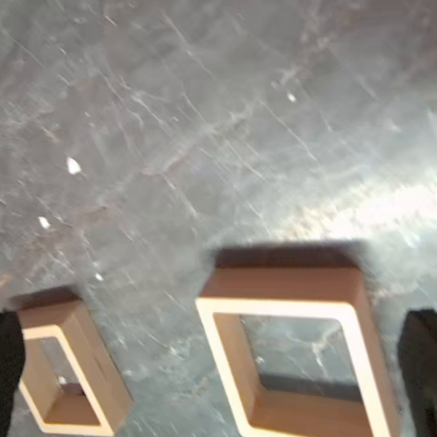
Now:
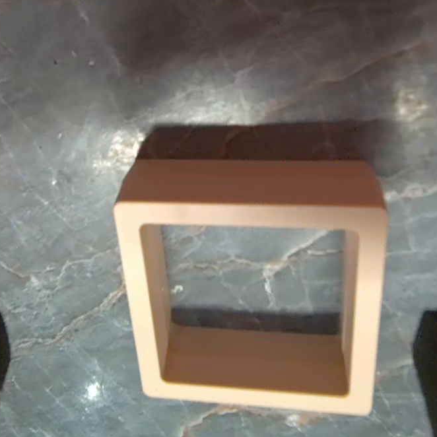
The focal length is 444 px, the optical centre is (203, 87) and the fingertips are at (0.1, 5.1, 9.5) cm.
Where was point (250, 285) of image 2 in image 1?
[306, 359]
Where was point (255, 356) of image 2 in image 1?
[316, 415]
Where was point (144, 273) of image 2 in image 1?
[222, 345]
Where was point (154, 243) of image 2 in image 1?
[234, 326]
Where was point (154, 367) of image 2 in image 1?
[242, 414]
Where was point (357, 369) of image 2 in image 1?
[375, 426]
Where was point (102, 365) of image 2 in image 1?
[224, 417]
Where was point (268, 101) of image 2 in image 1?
[282, 230]
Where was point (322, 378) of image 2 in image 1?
[359, 434]
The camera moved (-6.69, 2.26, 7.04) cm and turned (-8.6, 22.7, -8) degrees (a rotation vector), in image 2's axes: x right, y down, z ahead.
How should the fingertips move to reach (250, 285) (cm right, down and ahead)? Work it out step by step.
Same point in image 1: (306, 359)
Lens distortion: small
Corrected for the turn = (306, 359) rotated by (8.6, -22.7, 8) degrees = (95, 274)
Shift in x = 95 - 250 = -155 px
Pixels from centre = 95 - 203 = -108 px
Depth = (focal length · move right - pixels from centre · move ahead) / shift = (444 · (-6.69) - (-108) · 7.04) / (-155) = (-2970.36 - (-760.32)) / (-155) = -2210.04 / (-155) = 14.3 cm
Right of the camera ≈ 1.5 cm
Down from the camera ≈ 5.9 cm
From the fingertips = (right, down, depth) - fingertips = (1.5, 5.9, 14.3) - (0.1, 5.1, 9.5) = (1.4, 0.8, 4.8) cm
Is that point where the fingertips would close? no
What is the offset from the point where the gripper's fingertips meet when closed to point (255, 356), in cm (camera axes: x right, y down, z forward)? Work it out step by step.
Same point in image 1: (316, 415)
Lens distortion: small
Corrected for the turn = (316, 415) rotated by (8.6, -22.7, 8) degrees = (97, 321)
Shift in x = 97 - 255 = -158 px
Pixels from centre = 97 - 203 = -106 px
Depth = (focal length · move right - pixels from centre · move ahead) / shift = (444 · (-6.69) - (-106) · 7.04) / (-158) = (-2970.36 - (-746.24)) / (-158) = -2224.12 / (-158) = 14.1 cm
Right of the camera ≈ 1.7 cm
Down from the camera ≈ 8.0 cm
From the fingertips = (right, down, depth) - fingertips = (1.7, 8.0, 14.1) - (0.1, 5.1, 9.5) = (1.6, 2.9, 4.6) cm
Is that point where the fingertips would close? no
